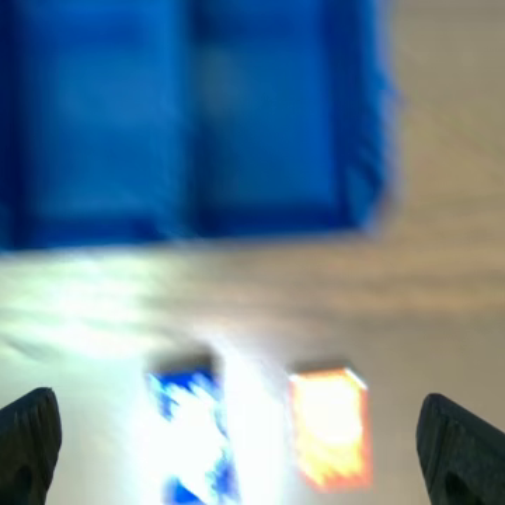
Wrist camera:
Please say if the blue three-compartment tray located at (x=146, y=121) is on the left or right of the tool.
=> Confirmed: left.
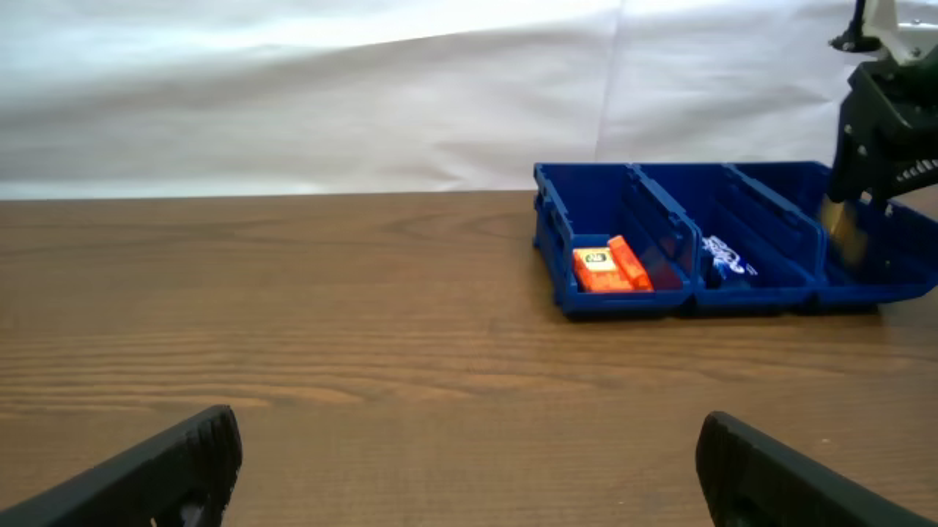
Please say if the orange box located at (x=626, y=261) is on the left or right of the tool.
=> Confirmed: right.
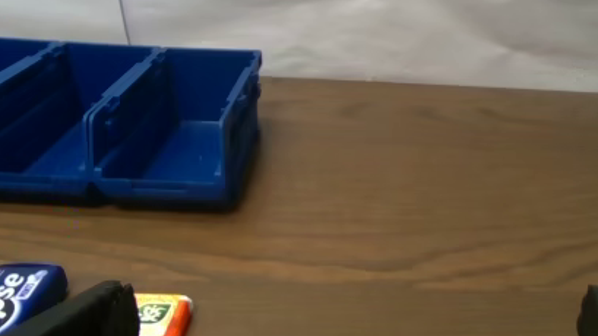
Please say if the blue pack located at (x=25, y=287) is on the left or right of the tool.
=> Confirmed: left.
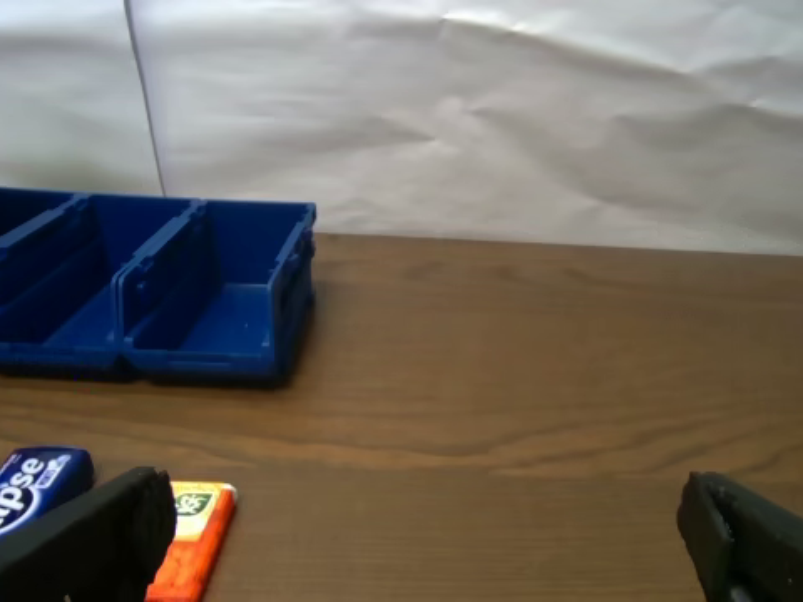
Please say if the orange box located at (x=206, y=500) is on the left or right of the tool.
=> Confirmed: left.
